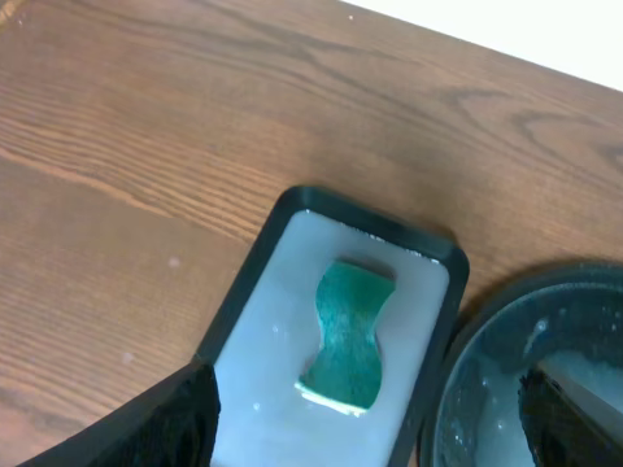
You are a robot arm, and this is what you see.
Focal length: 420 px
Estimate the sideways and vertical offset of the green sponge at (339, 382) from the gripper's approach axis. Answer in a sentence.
To center the green sponge at (339, 382) on the tool axis, the gripper moves 25 millimeters to the left and 188 millimeters down.
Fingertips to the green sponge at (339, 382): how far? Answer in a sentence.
The separation between the fingertips and the green sponge measures 265 millimeters.
